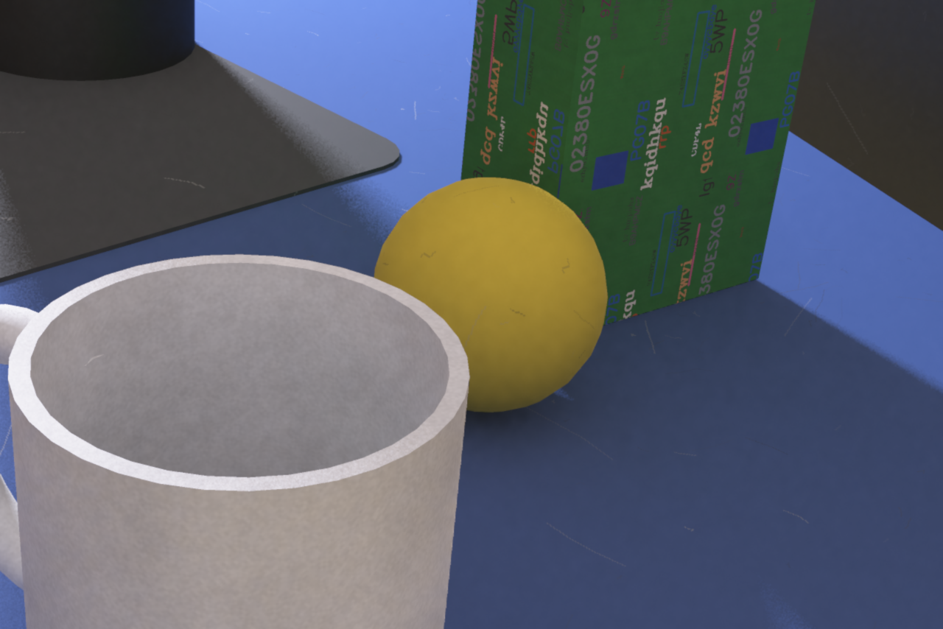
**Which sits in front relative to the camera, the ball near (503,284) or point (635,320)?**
ball near (503,284)

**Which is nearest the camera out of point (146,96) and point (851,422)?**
point (851,422)

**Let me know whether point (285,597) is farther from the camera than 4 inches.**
Yep.

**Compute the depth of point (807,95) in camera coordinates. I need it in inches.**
25.1

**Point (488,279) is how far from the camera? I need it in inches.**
13.0

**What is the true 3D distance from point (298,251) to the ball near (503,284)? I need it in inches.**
4.6

